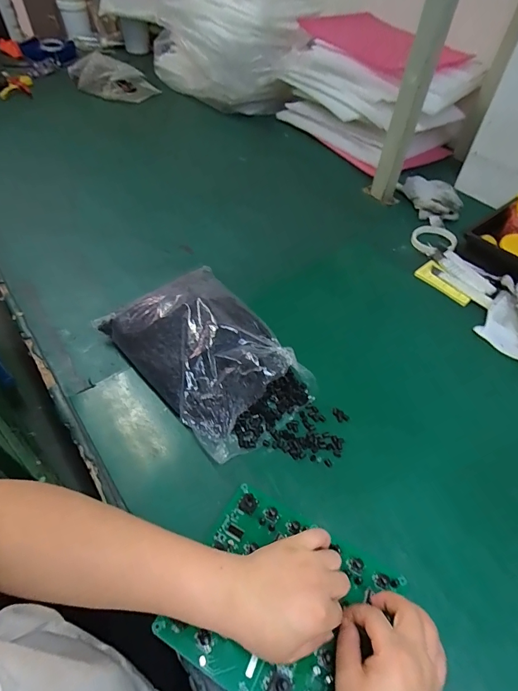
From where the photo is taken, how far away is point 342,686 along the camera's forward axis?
29.4cm

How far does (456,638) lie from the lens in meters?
0.375

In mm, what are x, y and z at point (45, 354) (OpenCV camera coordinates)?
(-328, 13, 581)

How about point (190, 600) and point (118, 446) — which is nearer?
point (190, 600)

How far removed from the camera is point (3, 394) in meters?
1.105

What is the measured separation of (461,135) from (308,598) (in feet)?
4.060

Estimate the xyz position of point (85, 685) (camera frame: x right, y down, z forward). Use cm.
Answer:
(-11.2, 22.0, 24.5)

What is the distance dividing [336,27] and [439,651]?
1433mm

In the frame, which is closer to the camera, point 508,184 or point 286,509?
point 286,509

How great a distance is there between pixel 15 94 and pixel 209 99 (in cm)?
68.6

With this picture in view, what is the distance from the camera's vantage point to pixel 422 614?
335mm

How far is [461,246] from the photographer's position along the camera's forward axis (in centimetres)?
75.6

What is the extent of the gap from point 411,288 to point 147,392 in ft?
1.660

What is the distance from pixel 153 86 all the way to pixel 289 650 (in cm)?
159.4

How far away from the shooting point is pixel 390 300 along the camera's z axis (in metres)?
0.680

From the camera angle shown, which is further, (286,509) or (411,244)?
(411,244)

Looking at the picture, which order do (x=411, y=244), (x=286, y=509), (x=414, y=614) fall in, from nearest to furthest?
(x=414, y=614), (x=286, y=509), (x=411, y=244)

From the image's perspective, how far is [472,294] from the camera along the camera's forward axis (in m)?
0.691

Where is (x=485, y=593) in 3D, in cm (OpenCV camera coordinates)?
(24.3, 26.6, 40.6)

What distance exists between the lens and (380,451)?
49.3 cm

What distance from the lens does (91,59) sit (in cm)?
130.8

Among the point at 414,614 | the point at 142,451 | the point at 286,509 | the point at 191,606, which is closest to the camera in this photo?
the point at 191,606

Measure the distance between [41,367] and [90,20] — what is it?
179.9 centimetres
